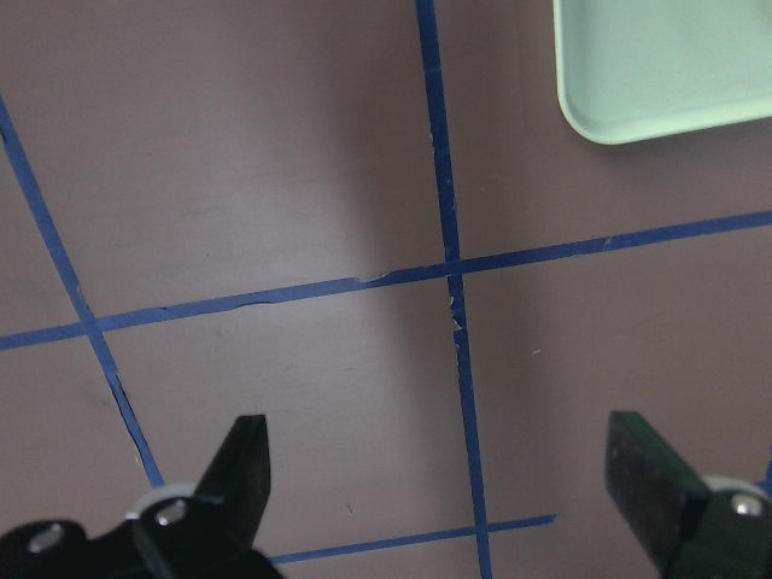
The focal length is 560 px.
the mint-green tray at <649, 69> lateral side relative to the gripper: right
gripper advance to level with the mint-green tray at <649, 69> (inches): 7.6
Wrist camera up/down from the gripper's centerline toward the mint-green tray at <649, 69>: up
